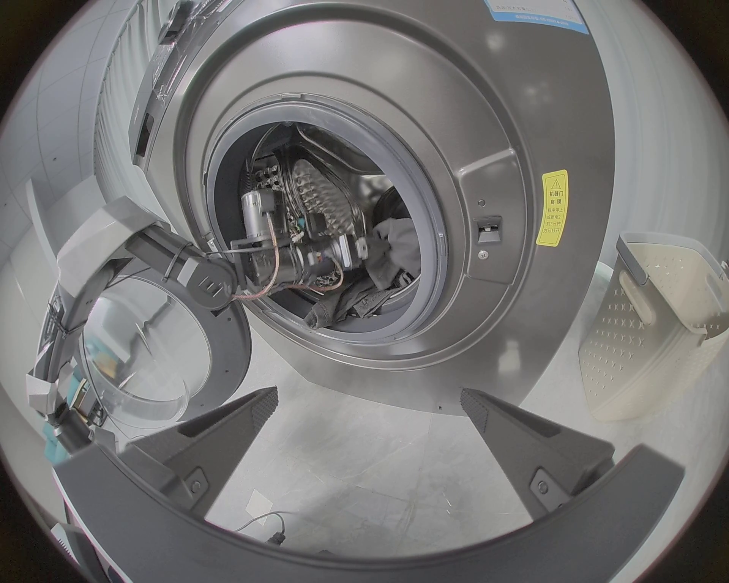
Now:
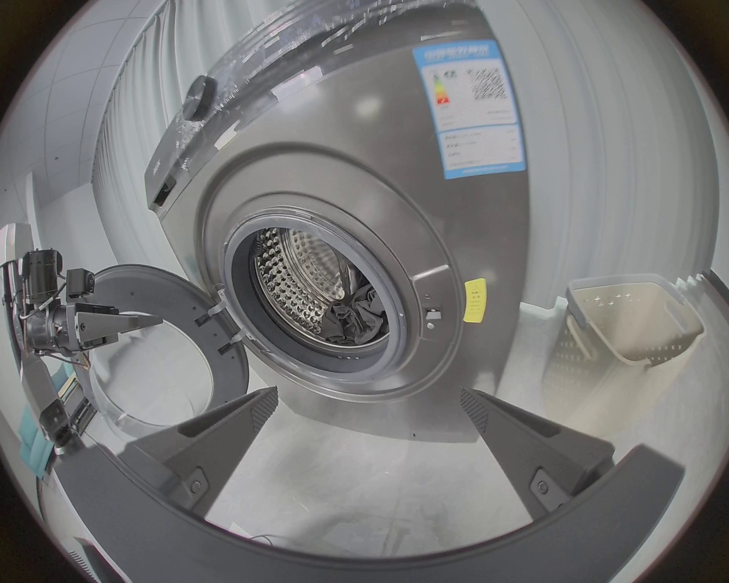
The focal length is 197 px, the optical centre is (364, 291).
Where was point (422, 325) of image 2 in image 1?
[471, 253]
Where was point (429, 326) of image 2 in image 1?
[482, 255]
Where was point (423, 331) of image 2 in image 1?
[470, 263]
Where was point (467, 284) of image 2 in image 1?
[545, 178]
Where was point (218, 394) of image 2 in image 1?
[216, 364]
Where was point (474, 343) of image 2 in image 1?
[540, 284]
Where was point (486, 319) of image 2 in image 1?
[562, 243]
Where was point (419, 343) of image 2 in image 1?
[463, 284]
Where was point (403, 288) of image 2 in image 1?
[443, 191]
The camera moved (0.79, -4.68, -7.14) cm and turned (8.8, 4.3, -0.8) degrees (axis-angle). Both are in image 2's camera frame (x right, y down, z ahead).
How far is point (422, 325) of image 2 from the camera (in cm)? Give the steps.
Same point in image 1: (471, 253)
Lens distortion: too large to triangulate
Estimated depth ≈ 22.6 cm
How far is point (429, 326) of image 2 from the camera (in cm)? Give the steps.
Same point in image 1: (482, 255)
Lens distortion: too large to triangulate
Estimated depth ≈ 22.3 cm
